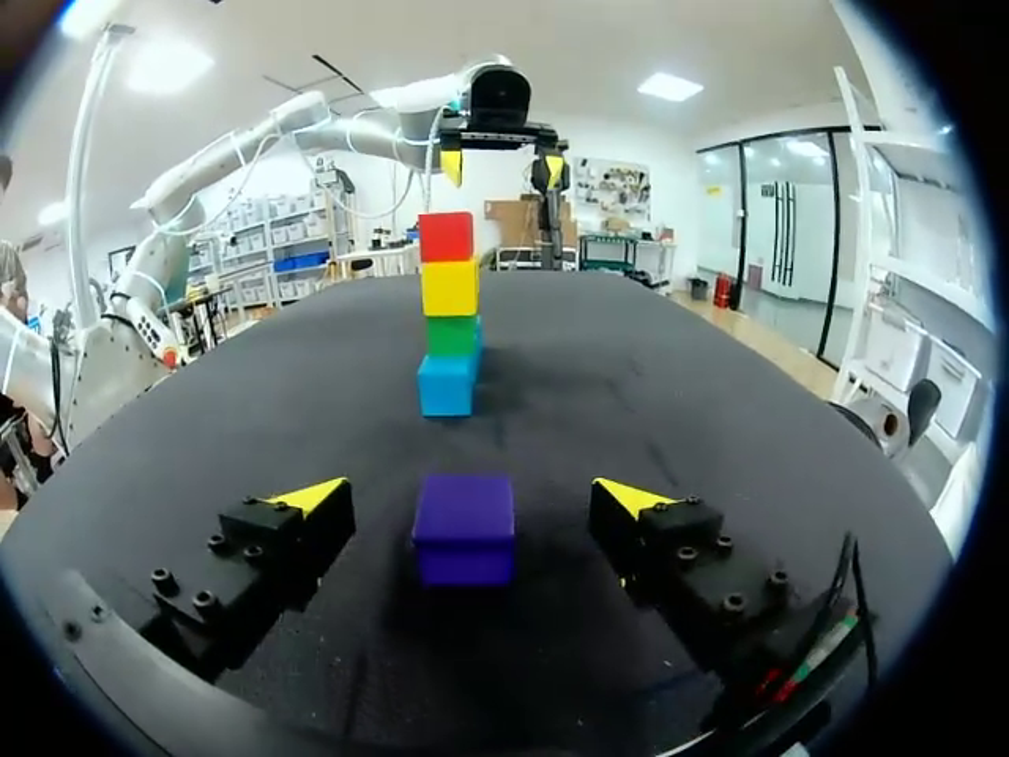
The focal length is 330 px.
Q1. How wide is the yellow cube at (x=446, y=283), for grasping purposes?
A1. 3.1 cm

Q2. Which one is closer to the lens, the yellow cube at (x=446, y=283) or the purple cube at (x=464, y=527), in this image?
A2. The purple cube

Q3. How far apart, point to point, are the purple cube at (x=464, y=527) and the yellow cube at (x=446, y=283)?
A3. 13.6 cm

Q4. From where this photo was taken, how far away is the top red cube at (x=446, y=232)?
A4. 18.6 cm

